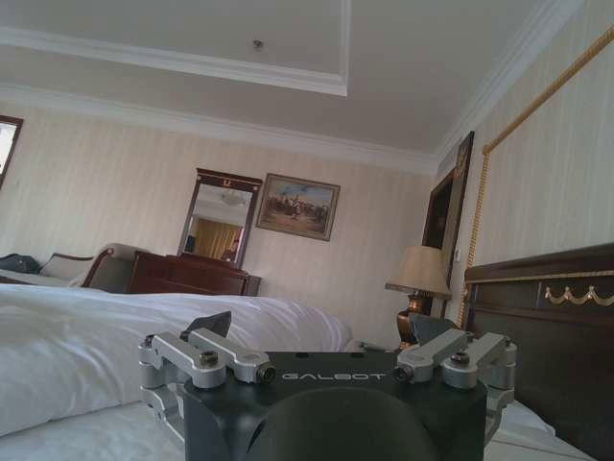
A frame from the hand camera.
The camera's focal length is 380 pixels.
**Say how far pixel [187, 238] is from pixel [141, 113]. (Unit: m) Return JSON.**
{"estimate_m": 1.601}

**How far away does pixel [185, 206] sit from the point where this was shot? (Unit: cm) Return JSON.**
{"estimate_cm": 411.7}

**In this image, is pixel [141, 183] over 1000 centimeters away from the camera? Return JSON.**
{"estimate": false}

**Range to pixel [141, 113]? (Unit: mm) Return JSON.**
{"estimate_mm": 4321}

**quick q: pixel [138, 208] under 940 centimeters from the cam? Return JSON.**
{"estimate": true}

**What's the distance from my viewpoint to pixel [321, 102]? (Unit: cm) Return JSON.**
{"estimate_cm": 330.4}

